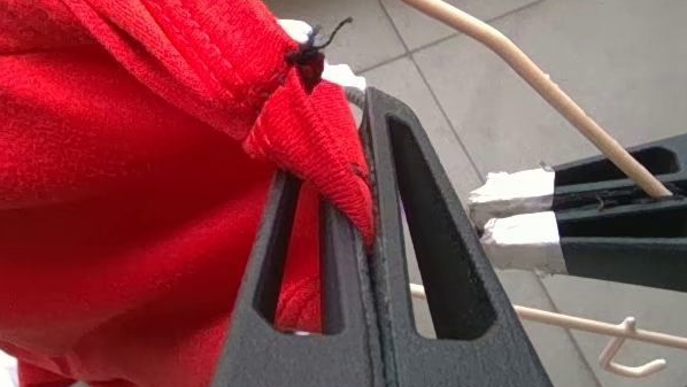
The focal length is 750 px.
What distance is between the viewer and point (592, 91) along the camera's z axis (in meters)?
1.192

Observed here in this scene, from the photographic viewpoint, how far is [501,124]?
3.720 feet

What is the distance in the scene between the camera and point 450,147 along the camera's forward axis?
1.121m

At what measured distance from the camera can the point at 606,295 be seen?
3.589 feet

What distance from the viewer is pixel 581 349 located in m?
1.078
